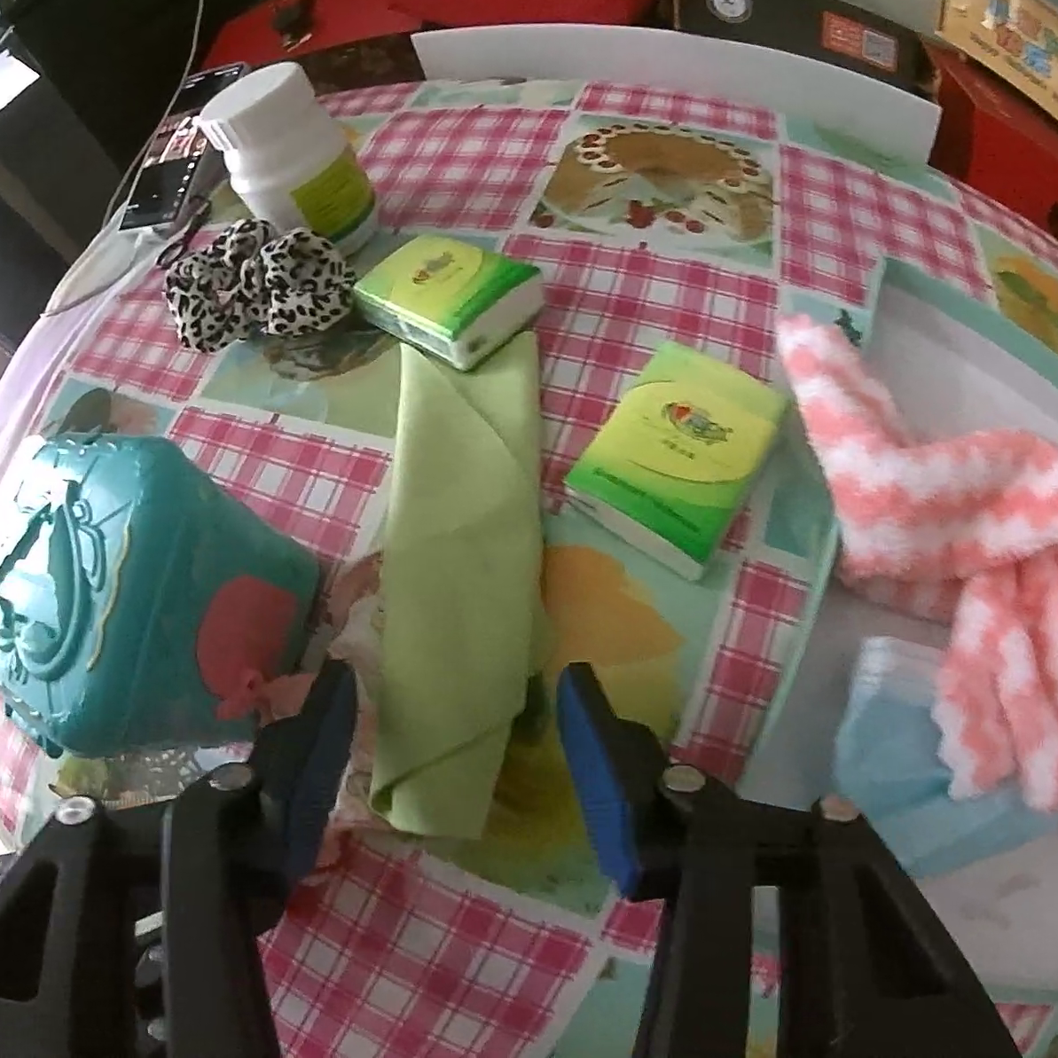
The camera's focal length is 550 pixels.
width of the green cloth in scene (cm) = 4.4
